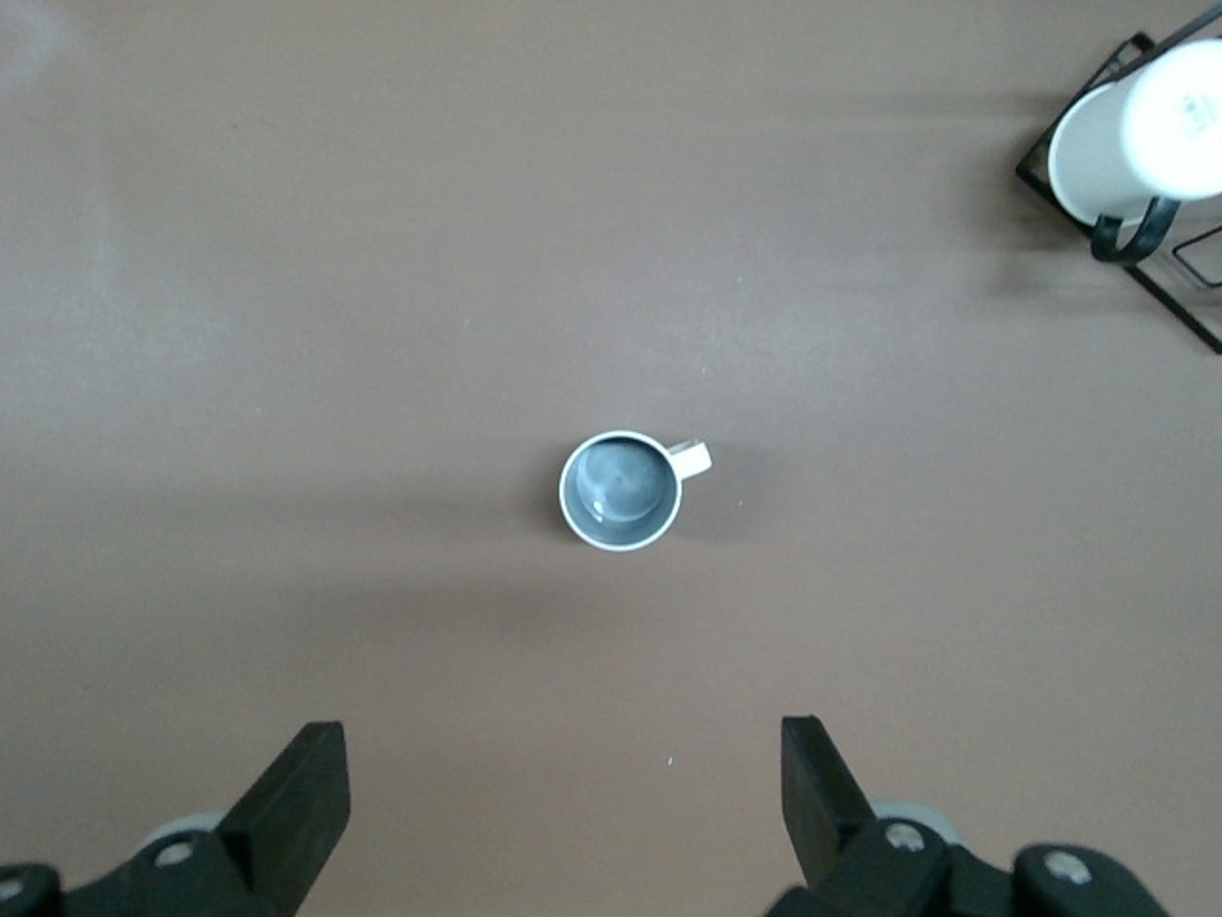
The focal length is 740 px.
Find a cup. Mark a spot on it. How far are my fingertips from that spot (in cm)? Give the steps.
Where the fingertips would meet: at (567, 730), depth ≈ 16.4 cm
Cup: at (621, 478), depth ≈ 57.3 cm
Ahead = object depth - fingertip depth = 57.3 - 16.4 = 40.9 cm
Right of the fingertips ≈ 1.5 cm
Down from the fingertips ≈ -4.7 cm
Distance = √(ahead² + right² + down²) = √(40.9² + 1.5² + (-4.7)²) = 41.2 cm
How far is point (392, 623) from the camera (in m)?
0.617
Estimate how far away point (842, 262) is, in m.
0.582
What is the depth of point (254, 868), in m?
0.113
